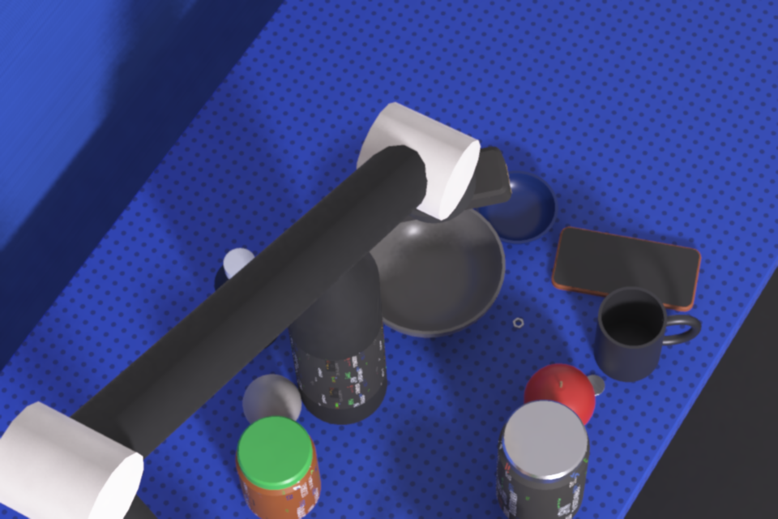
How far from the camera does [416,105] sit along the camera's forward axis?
2.258 metres

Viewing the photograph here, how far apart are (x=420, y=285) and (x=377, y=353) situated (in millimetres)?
176

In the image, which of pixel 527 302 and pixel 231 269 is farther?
pixel 527 302

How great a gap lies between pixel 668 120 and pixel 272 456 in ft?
1.895

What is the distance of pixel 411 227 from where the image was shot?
2.170 m

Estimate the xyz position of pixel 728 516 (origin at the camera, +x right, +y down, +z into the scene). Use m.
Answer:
(0.432, 0.327, 2.735)

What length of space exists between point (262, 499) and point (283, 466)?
47 millimetres

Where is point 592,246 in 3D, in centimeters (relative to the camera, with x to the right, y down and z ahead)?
(20.5, -1.3, 216.9)

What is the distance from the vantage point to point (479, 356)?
212.7 cm

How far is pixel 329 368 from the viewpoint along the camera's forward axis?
1.977 m

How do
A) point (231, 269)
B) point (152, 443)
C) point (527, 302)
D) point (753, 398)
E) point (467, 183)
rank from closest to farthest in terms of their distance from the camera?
point (152, 443) → point (467, 183) → point (231, 269) → point (527, 302) → point (753, 398)

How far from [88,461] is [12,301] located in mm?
1166

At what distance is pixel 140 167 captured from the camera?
2.478 meters

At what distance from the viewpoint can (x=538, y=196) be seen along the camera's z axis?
7.205ft

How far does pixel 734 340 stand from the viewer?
284.5 centimetres

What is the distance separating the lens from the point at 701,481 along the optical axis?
9.047ft

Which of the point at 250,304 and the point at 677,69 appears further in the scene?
the point at 677,69
